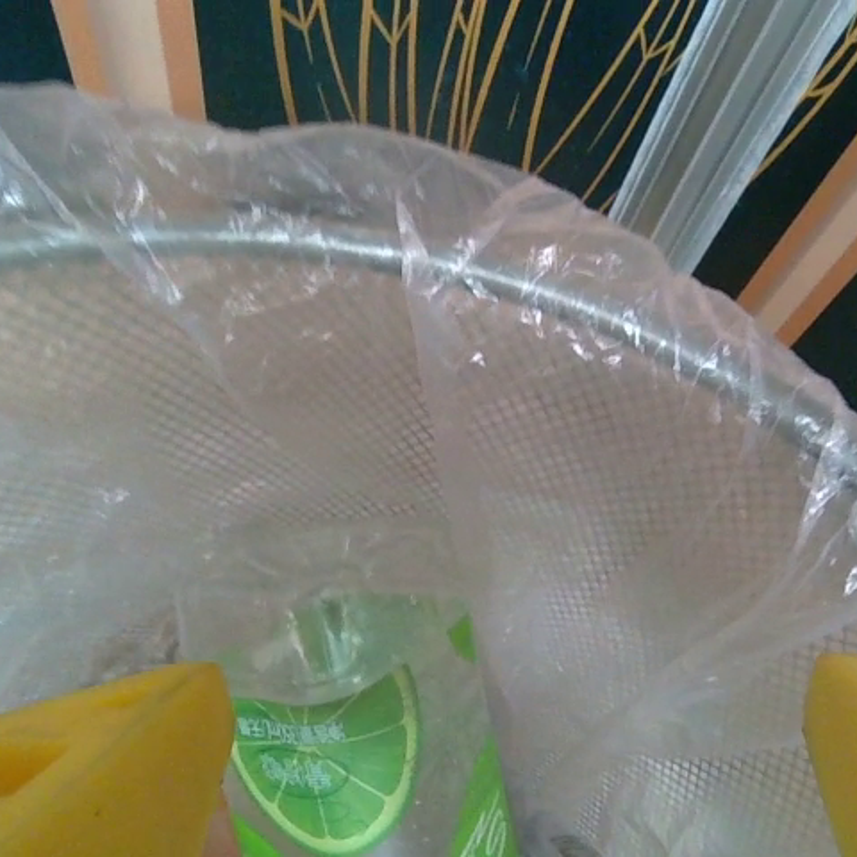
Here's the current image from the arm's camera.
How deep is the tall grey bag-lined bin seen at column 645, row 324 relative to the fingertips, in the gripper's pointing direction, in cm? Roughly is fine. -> 5
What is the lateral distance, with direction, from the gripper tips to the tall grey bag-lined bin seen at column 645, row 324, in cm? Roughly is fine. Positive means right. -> 2
